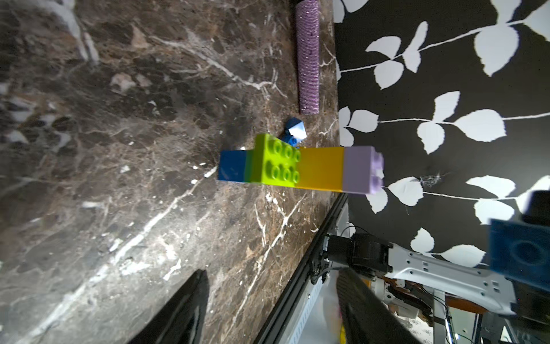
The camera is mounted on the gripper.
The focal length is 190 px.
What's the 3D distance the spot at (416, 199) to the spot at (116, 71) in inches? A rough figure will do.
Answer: Around 33 inches, point to point.
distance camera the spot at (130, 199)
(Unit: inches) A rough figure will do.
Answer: The spot at (130, 199) sits about 6 inches away.
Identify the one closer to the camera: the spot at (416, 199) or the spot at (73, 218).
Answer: That's the spot at (73, 218).
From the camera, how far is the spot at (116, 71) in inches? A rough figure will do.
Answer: 5 inches from the camera.
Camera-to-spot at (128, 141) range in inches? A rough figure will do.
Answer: Its depth is about 6 inches.
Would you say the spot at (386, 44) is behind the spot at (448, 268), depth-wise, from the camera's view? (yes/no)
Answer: yes
